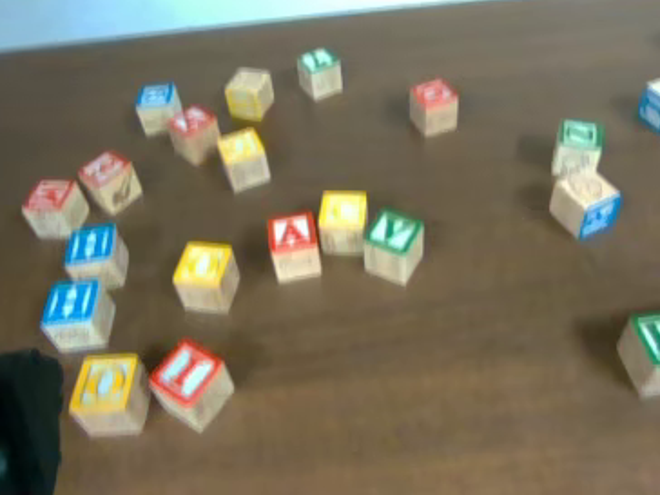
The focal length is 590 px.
The horizontal offset in the image from the tool tip to the yellow corner block at <107, 370> is 13.1 centimetres left.
Depth-wise, along the approach, the cube at <55, 207> lies in front of the fingers by 28.9 centimetres.
The lateral correction needed for the cube at <55, 207> is to the left.
Depth-wise, along the approach, the yellow corner block at <107, 370> lies in front of the fingers by 16.7 centimetres.
